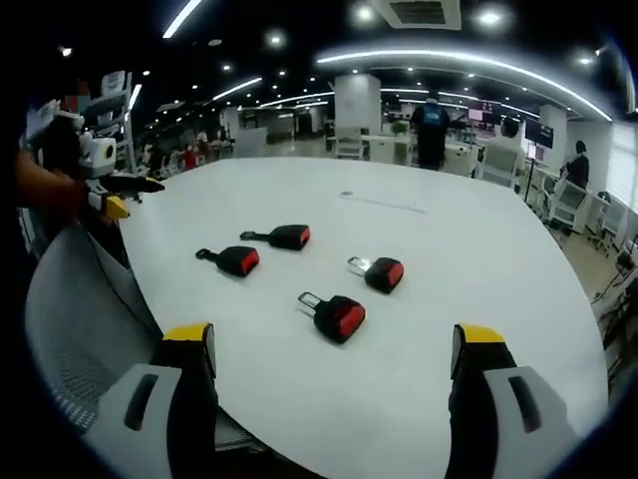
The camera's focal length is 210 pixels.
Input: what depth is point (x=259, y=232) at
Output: 18.2 in
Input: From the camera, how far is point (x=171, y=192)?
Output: 38.2 in
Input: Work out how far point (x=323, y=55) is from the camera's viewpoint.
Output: 147.0 in
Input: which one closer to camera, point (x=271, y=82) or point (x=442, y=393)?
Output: point (x=442, y=393)
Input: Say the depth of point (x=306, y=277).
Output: 12.6 in
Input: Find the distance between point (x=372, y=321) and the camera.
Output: 9.5 in
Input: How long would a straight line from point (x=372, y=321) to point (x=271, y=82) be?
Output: 256.4 in
